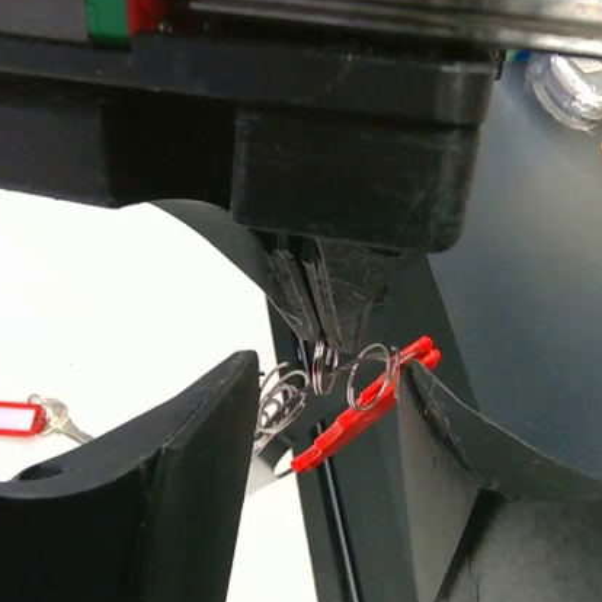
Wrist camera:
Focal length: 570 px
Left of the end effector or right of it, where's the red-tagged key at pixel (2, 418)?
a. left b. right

a.

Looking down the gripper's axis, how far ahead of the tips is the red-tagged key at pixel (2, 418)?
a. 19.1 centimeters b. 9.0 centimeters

b.

